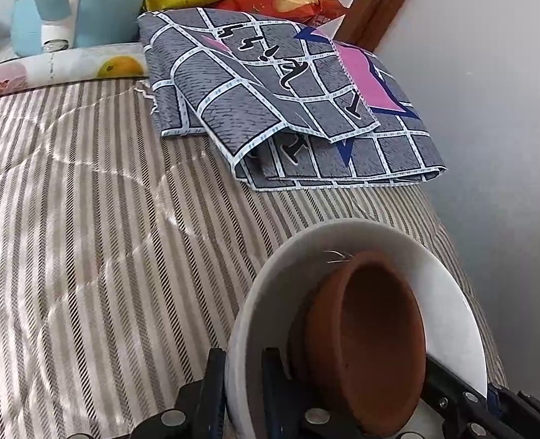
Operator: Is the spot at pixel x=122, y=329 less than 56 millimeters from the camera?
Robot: No.
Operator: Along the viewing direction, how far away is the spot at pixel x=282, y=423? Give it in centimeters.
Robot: 6.9 centimeters, roughly.
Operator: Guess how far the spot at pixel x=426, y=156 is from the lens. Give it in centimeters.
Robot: 27.7 centimeters.
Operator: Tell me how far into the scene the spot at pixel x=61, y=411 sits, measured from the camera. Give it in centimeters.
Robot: The spot at pixel x=61, y=411 sits about 9.2 centimeters away.
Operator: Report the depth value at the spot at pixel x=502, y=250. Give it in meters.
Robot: Close to 0.330 meters.
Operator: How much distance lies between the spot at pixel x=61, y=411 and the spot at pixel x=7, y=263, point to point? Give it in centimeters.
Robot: Estimated: 8.2 centimeters.
